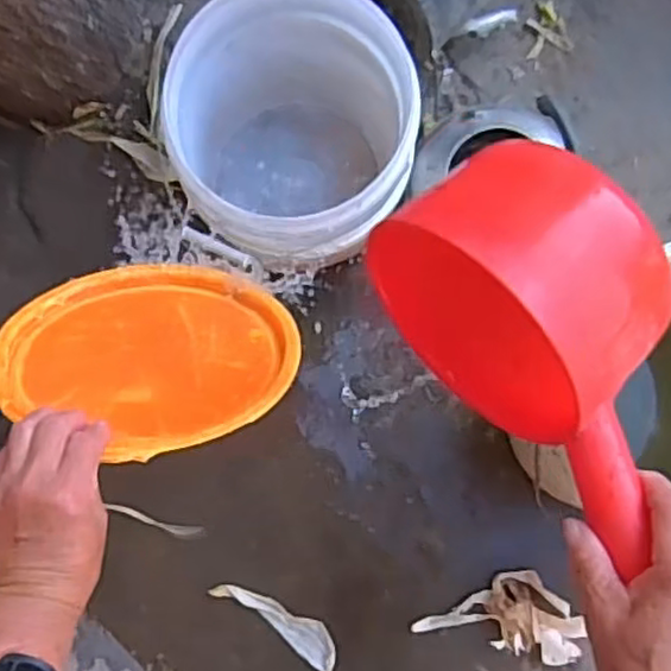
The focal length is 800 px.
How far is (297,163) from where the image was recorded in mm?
1080

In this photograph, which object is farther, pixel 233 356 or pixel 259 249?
pixel 259 249

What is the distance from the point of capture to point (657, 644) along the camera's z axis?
0.383 m

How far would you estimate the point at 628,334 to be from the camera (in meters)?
0.431

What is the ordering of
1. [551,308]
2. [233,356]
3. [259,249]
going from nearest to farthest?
[551,308] < [233,356] < [259,249]

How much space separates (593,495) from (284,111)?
75.9 centimetres

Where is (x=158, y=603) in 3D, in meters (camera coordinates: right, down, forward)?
(-0.238, 0.363, 1.047)

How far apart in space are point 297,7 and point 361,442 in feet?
1.766

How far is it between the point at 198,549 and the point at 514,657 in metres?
0.450

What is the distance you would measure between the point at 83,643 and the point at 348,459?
424 millimetres

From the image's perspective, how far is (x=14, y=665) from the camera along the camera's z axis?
0.428m

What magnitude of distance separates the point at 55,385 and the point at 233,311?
16.2 centimetres

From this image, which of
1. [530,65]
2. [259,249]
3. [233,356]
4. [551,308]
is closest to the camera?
[551,308]

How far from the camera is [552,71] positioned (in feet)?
3.782

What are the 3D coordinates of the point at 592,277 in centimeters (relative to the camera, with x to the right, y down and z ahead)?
(13.2, -2.8, 41.4)

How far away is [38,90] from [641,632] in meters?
0.968

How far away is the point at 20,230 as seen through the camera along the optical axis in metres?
1.144

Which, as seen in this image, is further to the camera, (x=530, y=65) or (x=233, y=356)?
(x=530, y=65)

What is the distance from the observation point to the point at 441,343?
0.561 meters

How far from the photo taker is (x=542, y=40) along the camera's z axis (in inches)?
45.54

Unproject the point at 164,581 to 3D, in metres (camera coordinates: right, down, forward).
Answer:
(-0.231, 0.334, 1.052)

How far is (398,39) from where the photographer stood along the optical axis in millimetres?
841
